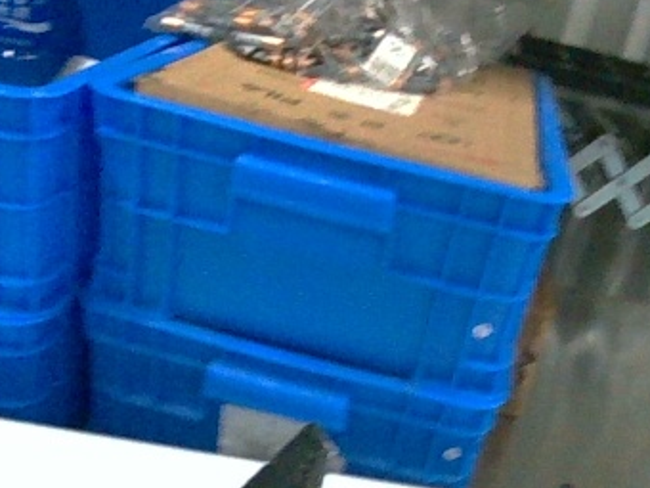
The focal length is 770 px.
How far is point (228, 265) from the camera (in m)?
0.518
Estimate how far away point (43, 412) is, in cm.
55.6
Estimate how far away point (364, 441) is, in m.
0.563
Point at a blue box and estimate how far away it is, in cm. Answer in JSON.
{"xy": [163, 377], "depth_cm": 55.8}
